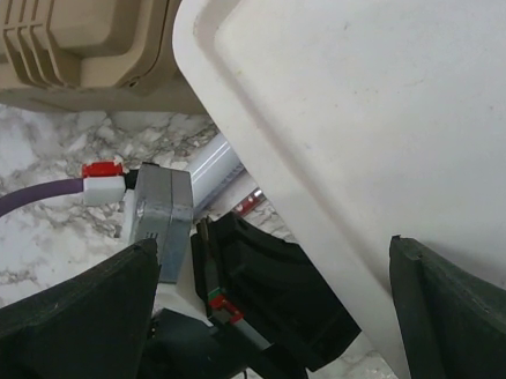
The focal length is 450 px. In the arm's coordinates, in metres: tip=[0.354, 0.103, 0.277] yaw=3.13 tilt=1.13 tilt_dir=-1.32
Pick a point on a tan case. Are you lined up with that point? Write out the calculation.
Tan case: at (75, 36)
Spot straight below the gripper: (308, 253)
Error right in the image ≈ -0.188 m
Error up in the image ≈ 0.156 m
Image right, in the arm's axes = (cos(yaw), sin(yaw)) = (cos(3.13), sin(3.13)) = (-1.000, 0.012)
Image up, in the arm's axes = (-sin(yaw), cos(yaw)) = (-0.012, -1.000)
Move = error right × image right + error up × image up = -0.188 × (-1.000, 0.012) + 0.156 × (-0.012, -1.000) = (0.186, -0.158) m
Target = tip + move = (0.354, 0.103) + (0.186, -0.158) = (0.540, -0.055) m
Length of the move = √(0.186² + (-0.158)²) = 0.244 m
Lined up (within 0.02 m)? 0.244 ≥ 0.02, so no
